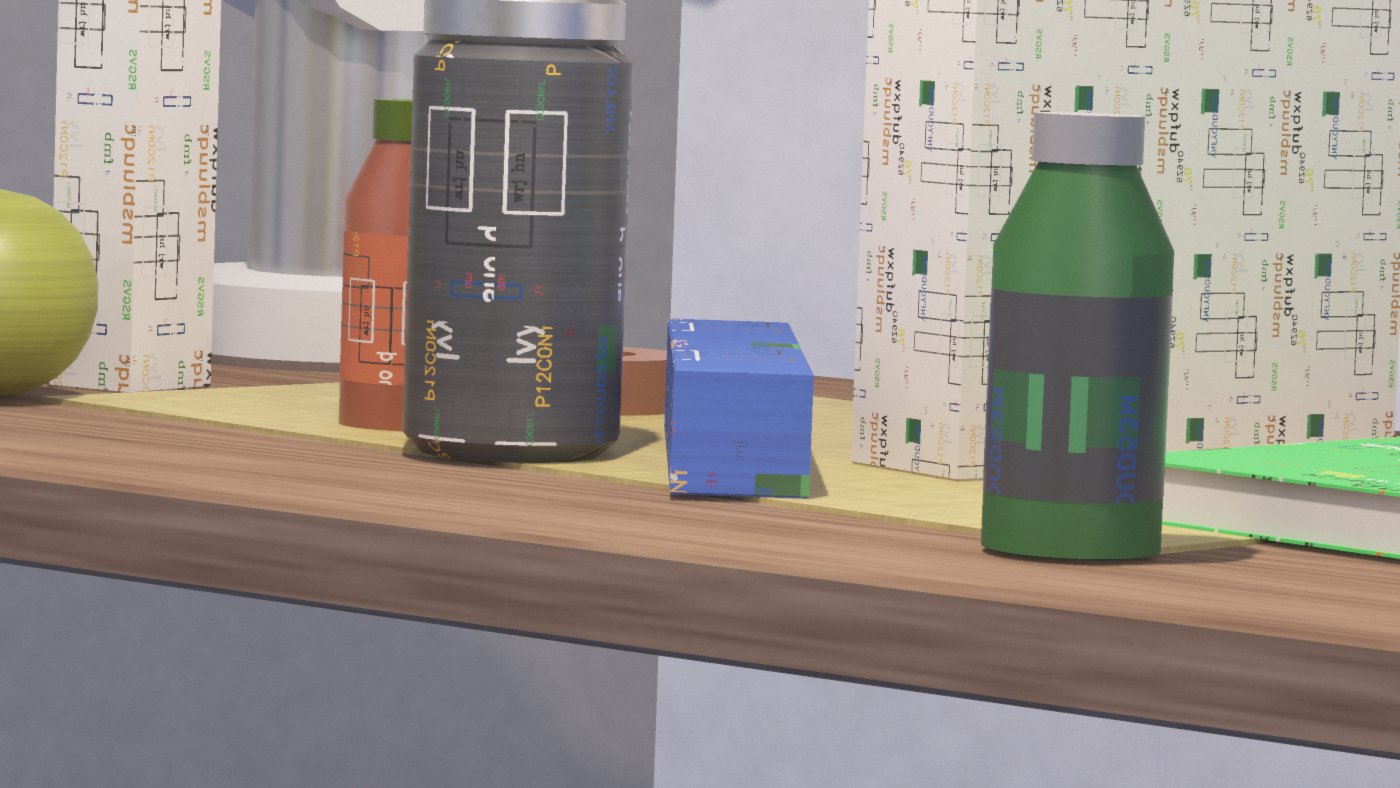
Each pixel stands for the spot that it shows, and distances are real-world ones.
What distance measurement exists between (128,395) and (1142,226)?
49.0 cm

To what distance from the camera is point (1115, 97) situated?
143.2 cm

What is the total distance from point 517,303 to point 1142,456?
254 mm

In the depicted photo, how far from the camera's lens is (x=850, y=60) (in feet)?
6.827

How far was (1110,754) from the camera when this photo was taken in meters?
2.018

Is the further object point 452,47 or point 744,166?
point 744,166

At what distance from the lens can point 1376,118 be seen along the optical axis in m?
1.498

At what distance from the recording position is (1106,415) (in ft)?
4.005

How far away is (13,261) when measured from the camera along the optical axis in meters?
1.538

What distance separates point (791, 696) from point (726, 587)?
0.914 metres

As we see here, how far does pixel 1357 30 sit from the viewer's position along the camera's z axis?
1.490m

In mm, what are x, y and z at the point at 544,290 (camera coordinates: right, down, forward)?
(-48, -32, 1409)

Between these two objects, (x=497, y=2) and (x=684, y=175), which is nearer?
(x=497, y=2)

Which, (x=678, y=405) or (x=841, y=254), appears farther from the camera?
(x=841, y=254)

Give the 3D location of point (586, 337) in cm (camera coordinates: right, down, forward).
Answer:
(-3.5, -1.7, 141.7)

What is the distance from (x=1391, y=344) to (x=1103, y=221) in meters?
0.317

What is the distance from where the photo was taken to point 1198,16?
1449 mm
